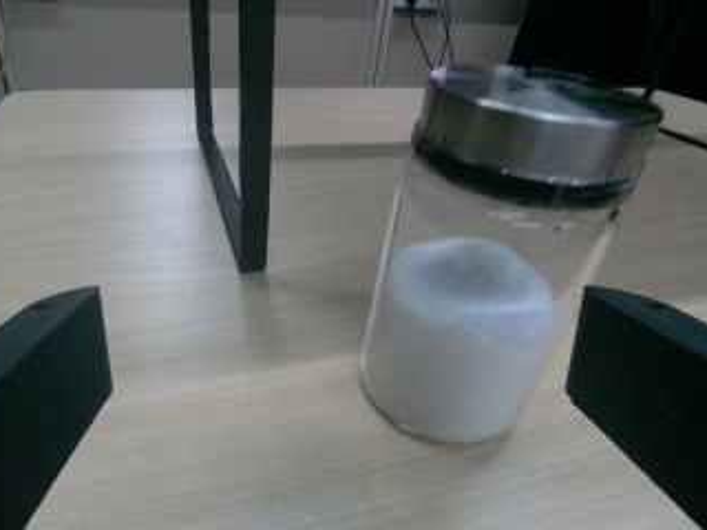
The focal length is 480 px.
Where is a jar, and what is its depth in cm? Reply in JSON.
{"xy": [480, 299], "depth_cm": 11.7}
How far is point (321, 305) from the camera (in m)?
0.197
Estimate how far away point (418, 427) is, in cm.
14.7
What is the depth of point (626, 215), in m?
0.289
